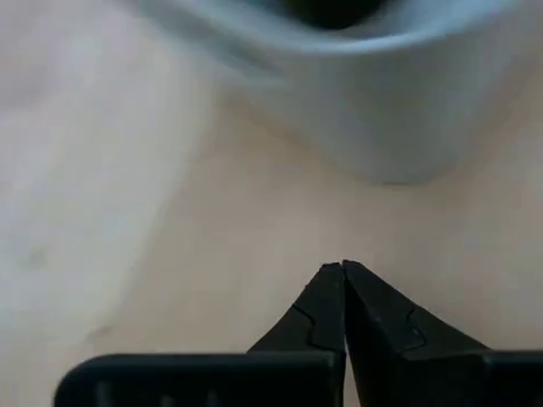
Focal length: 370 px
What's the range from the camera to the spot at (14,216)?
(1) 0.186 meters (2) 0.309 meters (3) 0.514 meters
1
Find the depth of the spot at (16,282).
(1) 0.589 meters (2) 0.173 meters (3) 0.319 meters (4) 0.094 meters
2
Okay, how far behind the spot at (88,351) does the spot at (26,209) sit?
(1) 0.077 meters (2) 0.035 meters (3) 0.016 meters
2
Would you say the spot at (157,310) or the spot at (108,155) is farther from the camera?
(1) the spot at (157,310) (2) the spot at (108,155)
2
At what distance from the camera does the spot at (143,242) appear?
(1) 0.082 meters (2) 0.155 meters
2
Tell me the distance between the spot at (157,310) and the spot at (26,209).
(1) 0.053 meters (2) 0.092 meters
2
